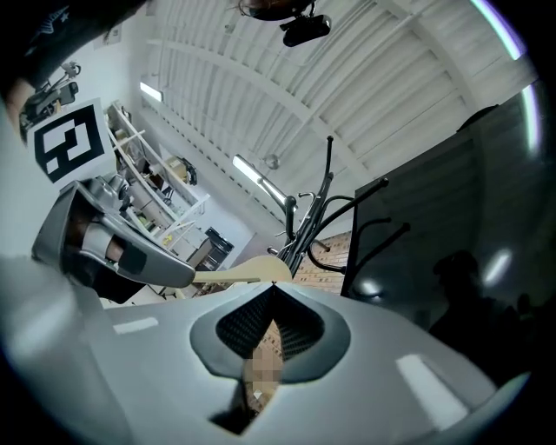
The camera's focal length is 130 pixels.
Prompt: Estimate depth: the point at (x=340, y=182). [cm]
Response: 158.1 cm

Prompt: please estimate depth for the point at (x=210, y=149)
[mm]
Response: 2285 mm

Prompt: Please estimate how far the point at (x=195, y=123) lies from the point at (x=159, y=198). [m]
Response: 1.704 m

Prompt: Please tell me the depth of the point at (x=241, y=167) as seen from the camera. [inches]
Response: 64.9 in

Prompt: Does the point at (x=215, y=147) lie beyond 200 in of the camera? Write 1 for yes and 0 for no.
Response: 0

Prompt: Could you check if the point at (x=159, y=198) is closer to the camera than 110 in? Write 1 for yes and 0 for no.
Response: 1

